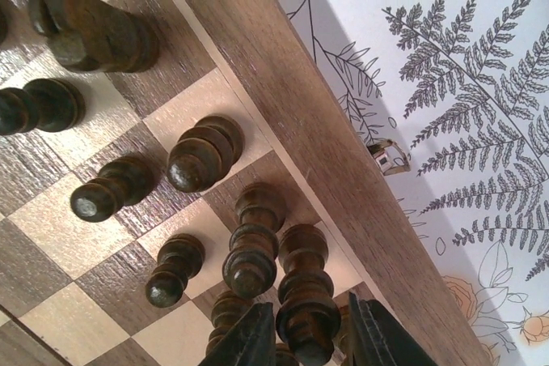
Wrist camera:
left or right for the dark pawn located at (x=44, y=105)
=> left
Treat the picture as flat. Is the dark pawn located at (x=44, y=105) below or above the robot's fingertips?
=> above
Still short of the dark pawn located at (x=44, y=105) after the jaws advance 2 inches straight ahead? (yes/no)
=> no
